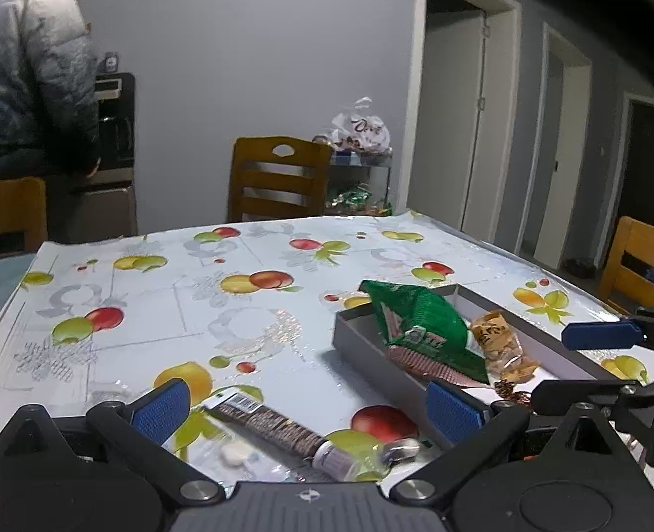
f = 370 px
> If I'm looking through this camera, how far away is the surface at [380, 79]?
64.2 in
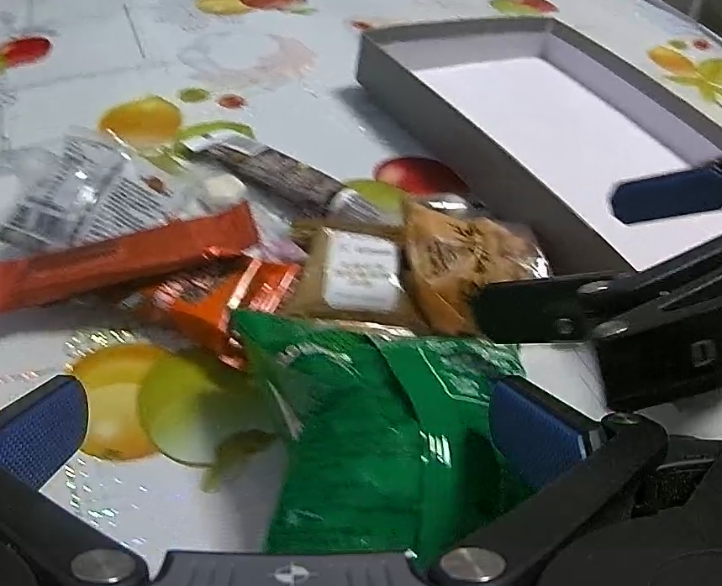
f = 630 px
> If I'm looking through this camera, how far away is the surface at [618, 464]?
3.3 in
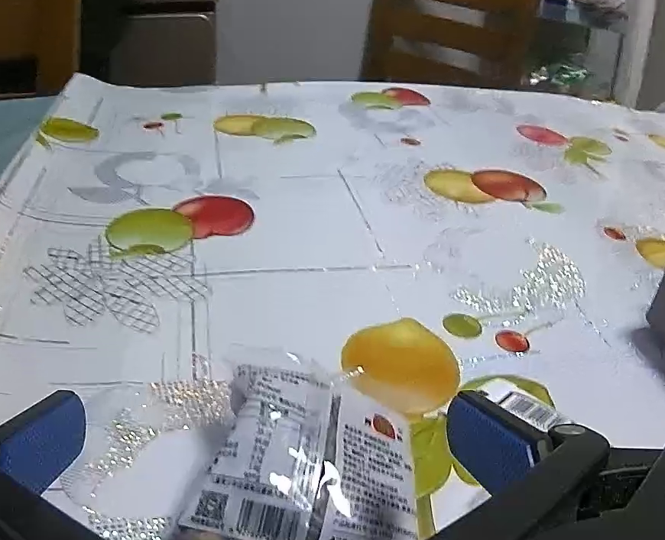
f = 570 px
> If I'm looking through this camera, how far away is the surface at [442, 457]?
8.2 in
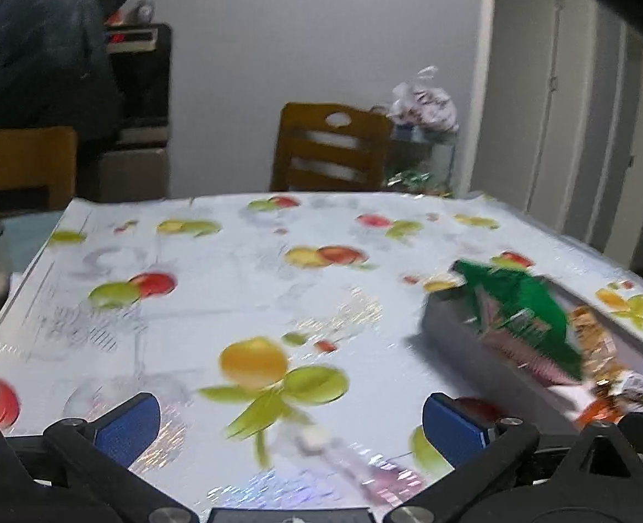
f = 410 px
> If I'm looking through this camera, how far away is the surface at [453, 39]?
61.7 in
